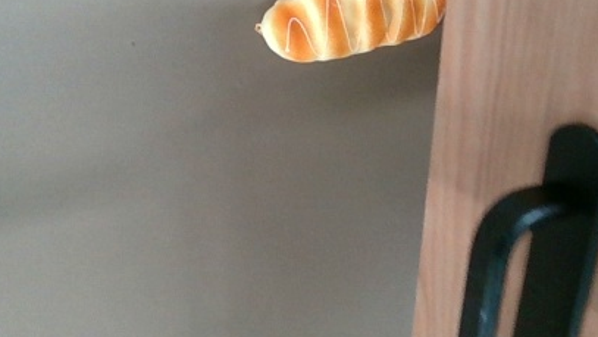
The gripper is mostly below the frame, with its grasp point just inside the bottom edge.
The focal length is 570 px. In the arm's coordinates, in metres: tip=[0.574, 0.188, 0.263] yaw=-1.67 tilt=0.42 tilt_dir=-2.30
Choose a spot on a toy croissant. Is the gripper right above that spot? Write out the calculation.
Toy croissant: pixel (363, 5)
Going straight down, the gripper lands at: (200, 74)
Gap right in the image ≈ 0.106 m
Gap up in the image ≈ 0.046 m
Image right, in the arm's axes = (cos(yaw), sin(yaw)) = (cos(-1.67), sin(-1.67)) = (-0.099, -0.995)
Image up, in the arm's axes = (-sin(yaw), cos(yaw)) = (0.995, -0.099)
Move = gap right · image right + gap up · image up = 0.106 · (-0.099, -0.995) + 0.046 · (0.995, -0.099) = (0.035, -0.110) m
New position = tip + move = (0.574, 0.188) + (0.035, -0.110) = (0.609, 0.078) m
Length of the move = √(0.035² + (-0.110)²) = 0.115 m
Lined up (within 0.02 m)? 0.115 ≥ 0.02, so no
